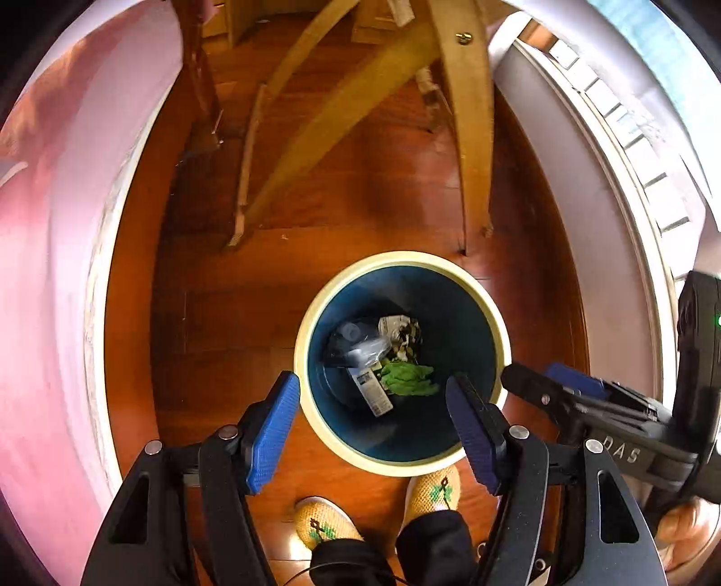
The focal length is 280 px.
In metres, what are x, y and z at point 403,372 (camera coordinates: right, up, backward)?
(0.056, -0.107, -0.457)

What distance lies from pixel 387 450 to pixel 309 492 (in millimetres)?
283

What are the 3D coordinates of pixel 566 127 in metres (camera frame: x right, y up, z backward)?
(0.517, 0.479, -0.475)

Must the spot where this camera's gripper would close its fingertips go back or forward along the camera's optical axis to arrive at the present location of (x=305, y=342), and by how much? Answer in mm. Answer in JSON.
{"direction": "forward", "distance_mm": 130}

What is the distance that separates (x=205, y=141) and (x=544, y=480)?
0.78 metres

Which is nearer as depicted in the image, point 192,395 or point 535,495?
point 535,495

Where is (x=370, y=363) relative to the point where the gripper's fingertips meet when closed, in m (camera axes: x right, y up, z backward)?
(0.000, -0.056, -0.320)

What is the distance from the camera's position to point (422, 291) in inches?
15.59

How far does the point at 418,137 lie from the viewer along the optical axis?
2.057 feet

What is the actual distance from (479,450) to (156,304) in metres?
0.58

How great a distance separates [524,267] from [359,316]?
45.4cm

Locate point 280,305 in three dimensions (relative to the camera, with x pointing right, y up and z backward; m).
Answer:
(-0.165, 0.005, -0.495)

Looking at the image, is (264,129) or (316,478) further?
(264,129)

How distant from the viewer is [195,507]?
1.240 ft

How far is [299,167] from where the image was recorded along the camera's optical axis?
0.910 feet

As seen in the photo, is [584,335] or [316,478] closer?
[316,478]

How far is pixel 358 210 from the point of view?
0.55 m

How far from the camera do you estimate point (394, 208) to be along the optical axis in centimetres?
57.1

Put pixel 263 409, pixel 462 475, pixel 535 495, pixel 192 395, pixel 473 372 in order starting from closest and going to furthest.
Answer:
pixel 535 495
pixel 263 409
pixel 473 372
pixel 192 395
pixel 462 475

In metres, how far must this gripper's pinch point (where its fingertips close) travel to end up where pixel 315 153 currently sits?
0.25

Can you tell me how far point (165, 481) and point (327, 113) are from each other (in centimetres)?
27.3

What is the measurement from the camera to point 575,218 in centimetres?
54.1

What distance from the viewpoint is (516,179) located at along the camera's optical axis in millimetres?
679

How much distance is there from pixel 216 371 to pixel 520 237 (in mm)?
770

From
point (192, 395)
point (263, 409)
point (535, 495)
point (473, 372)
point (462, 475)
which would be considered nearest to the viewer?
point (535, 495)

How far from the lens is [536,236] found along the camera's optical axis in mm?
653

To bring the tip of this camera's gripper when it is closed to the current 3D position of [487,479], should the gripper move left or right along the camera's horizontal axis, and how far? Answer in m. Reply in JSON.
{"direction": "right", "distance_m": 0.036}
